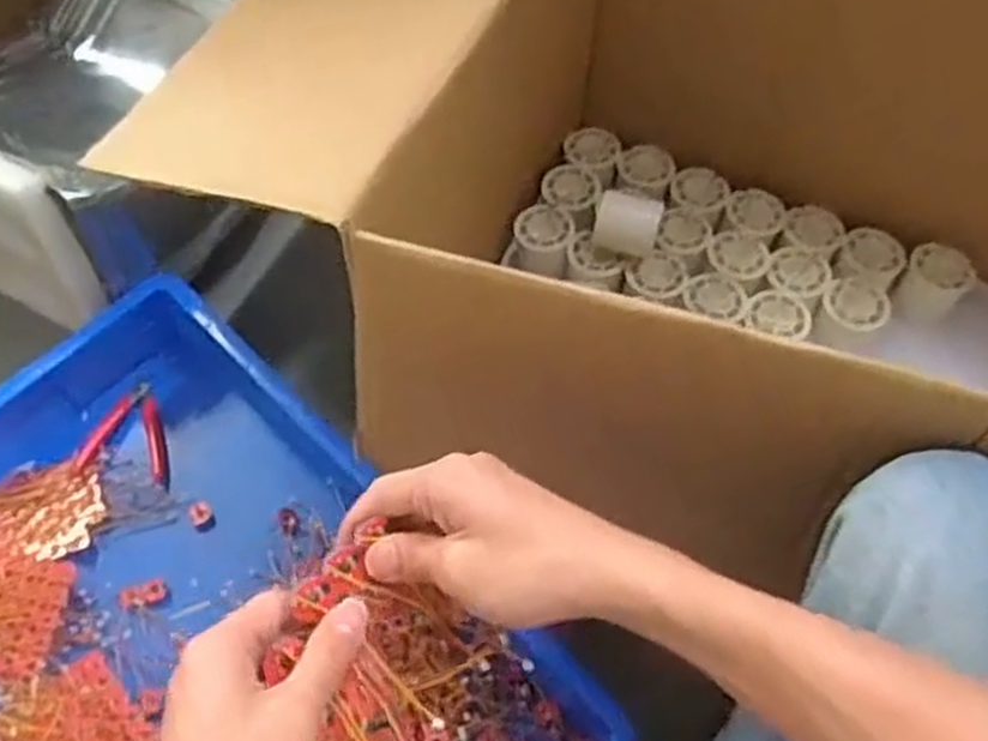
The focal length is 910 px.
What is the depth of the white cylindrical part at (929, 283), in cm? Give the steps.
Edge pixels: (952, 247), (916, 322)
Actual size ~ 7.4 cm
Apparent size = sqrt((952 - 916)**2 + (322 - 247)**2) = 83 px
Depth = focal length * actual size / apparent size = 910 * 7.4 / 83 = 81.1 cm
